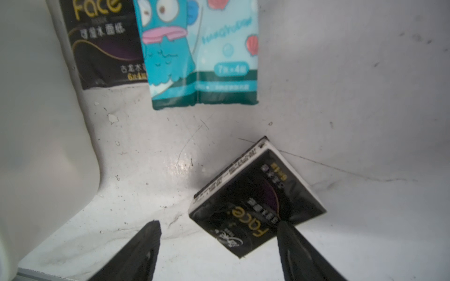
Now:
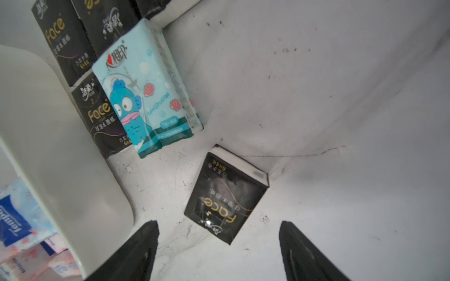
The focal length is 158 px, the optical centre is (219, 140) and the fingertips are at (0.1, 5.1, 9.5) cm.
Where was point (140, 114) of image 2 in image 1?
[188, 36]
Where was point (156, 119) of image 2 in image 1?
[212, 56]
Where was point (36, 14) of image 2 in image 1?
out of view
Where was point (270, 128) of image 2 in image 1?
[340, 132]
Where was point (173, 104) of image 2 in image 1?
[251, 42]
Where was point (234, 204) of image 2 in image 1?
[273, 216]
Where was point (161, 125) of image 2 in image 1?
[217, 68]
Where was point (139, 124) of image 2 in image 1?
[178, 51]
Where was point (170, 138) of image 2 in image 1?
[218, 95]
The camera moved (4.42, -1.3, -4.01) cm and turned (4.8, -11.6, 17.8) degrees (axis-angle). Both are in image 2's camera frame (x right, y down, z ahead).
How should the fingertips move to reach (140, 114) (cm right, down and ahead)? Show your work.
Same point in image 1: (188, 36)
Lens distortion: small
Without the rotation = (188, 36) rotated by (-4.8, 11.6, -17.8) degrees = (195, 65)
Disparity in x = 195 - 140 = 55 px
Pixels from centre = 195 - 219 = -24 px
Depth = (focal length * move right - pixels from centre * move ahead) / disparity = (158 * 4.42 - (-24) * (-4.01)) / 55 = (698.36 - 96.24) / 55 = 602.12 / 55 = 10.9 cm
Right of the camera = (x - centre x) * depth / focal length = (140 - 219) * 10.9 / 158 = -5.5 cm
Down from the camera = (y - centre y) * depth / focal length = (114 - 140) * 10.9 / 158 = -1.8 cm
From the fingertips = (right, down, depth) - fingertips = (-5.5, -1.8, 10.9) - (0.1, 5.1, 9.5) = (-5.6, -6.9, 1.4) cm
Between the fingers? no
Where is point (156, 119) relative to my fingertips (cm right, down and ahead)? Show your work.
Same point in image 1: (212, 56)
Lens distortion: small
Without the rotation = (212, 56) rotated by (-4.8, 11.6, -17.8) degrees = (221, 73)
Disparity in x = 221 - 156 = 65 px
Pixels from centre = 221 - 219 = 2 px
Depth = (focal length * move right - pixels from centre * move ahead) / disparity = (158 * 4.42 - 2 * (-4.01)) / 65 = (698.36 - (-8.02)) / 65 = 706.38 / 65 = 10.9 cm
Right of the camera: about -4.4 cm
Down from the camera: about -1.3 cm
From the fingertips = (right, down, depth) - fingertips = (-4.4, -1.3, 10.9) - (0.1, 5.1, 9.5) = (-4.5, -6.4, 1.4) cm
Between the fingers? no
